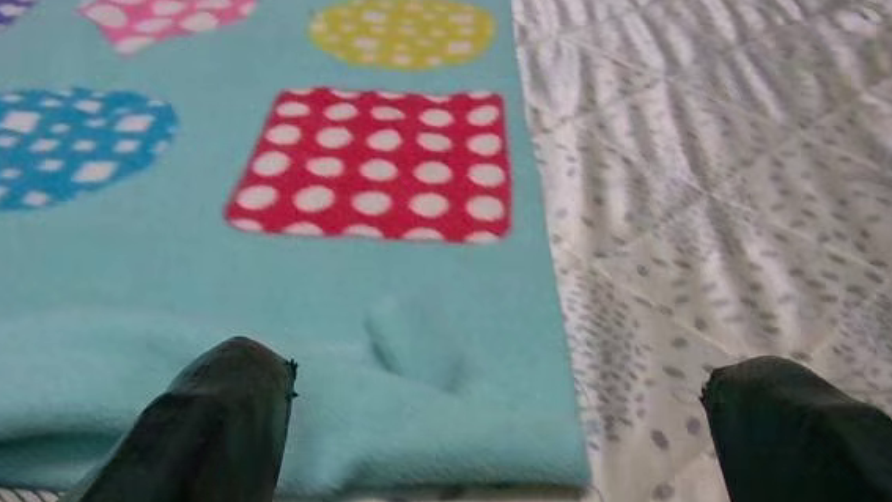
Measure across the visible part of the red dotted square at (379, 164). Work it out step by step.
Actual span ≈ 13.5 cm
Edge pixels: (247, 162), (508, 167)
Span in pixels = sqrt((508 - 247)^2 + (167 - 162)^2) = 261 px
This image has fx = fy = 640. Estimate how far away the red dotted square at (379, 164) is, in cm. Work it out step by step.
Depth = focal length * actual span / span in pixels = 640 * 13.5 / 261 = 33.1 cm
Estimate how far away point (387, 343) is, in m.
0.237
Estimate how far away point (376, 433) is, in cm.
20.3
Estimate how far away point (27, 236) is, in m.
0.278
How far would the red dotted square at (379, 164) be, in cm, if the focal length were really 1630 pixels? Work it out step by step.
Depth = focal length * actual span / span in pixels = 1630 * 13.5 / 261 = 84.3 cm
